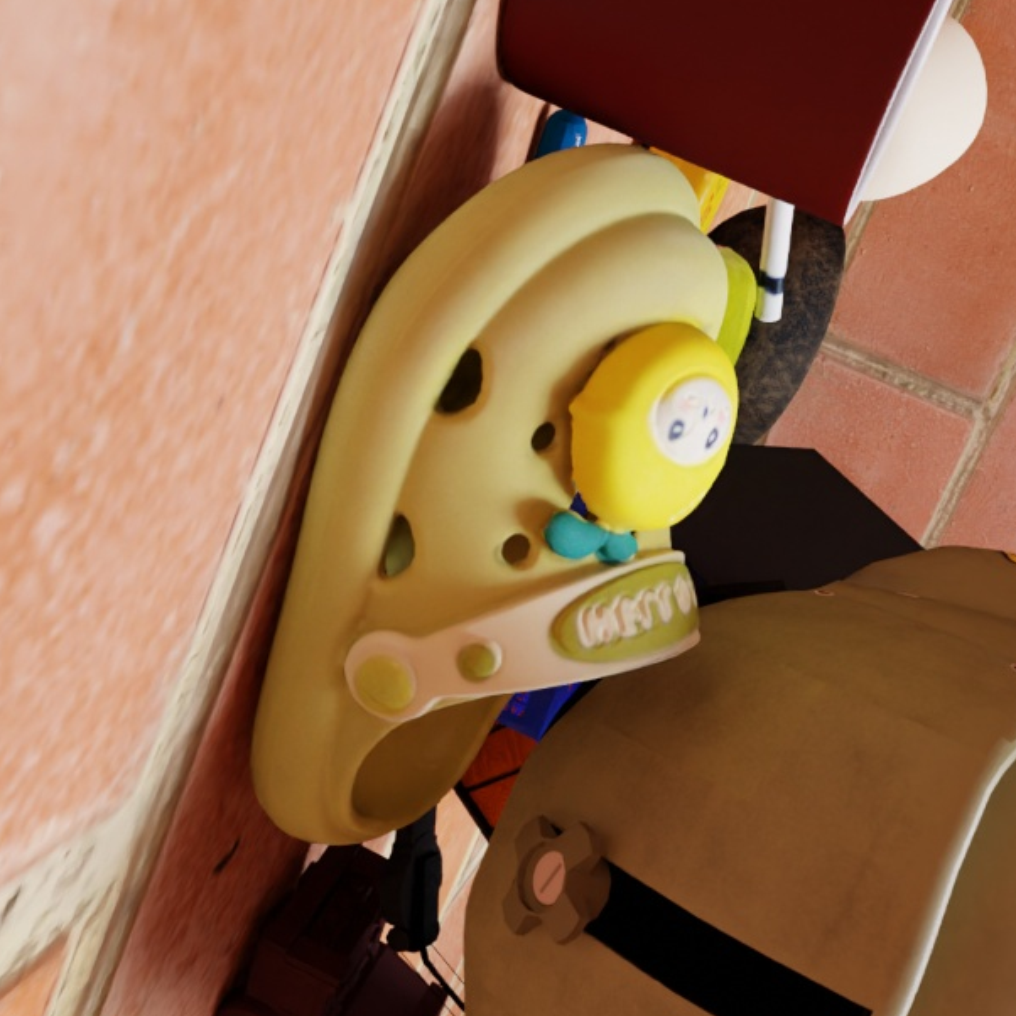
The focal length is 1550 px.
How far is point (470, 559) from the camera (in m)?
0.316
